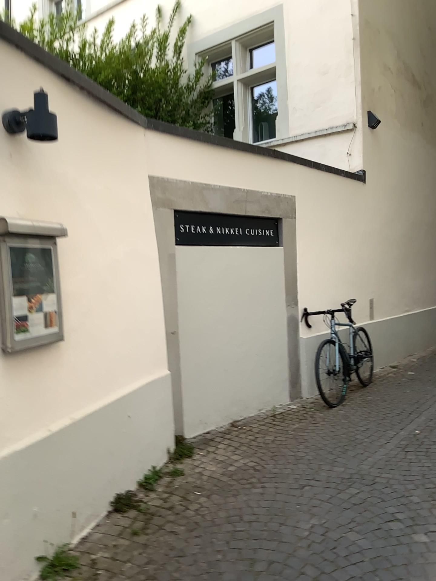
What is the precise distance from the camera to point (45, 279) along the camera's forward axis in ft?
7.72

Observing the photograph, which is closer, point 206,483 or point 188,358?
point 206,483

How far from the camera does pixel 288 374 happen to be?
4.97m

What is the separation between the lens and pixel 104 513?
2740mm

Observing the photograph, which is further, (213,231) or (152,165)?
(213,231)

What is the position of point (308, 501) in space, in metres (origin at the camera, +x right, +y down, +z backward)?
(0.54, 1.27, -2.89)

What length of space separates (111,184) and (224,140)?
1.53m

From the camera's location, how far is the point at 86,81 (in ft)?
9.63

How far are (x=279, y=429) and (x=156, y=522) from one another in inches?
67.4

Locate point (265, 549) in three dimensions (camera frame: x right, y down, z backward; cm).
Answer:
(23, 130, -243)

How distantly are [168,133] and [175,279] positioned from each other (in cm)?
114

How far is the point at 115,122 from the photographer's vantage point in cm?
327

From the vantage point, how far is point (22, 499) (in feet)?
7.14

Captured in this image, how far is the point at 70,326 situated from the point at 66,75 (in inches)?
54.5

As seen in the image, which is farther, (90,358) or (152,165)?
(152,165)

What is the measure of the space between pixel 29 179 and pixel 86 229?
54 centimetres

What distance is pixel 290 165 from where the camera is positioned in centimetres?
495

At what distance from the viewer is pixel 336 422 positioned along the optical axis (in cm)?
434

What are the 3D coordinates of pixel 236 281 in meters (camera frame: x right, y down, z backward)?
(0.16, -0.07, -4.45)

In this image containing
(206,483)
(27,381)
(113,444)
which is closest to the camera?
(27,381)

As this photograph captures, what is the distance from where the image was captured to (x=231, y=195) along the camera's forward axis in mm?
4359

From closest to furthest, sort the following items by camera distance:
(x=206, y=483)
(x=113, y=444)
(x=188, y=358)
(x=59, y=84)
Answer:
1. (x=59, y=84)
2. (x=113, y=444)
3. (x=206, y=483)
4. (x=188, y=358)

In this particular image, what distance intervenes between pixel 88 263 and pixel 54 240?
418 mm
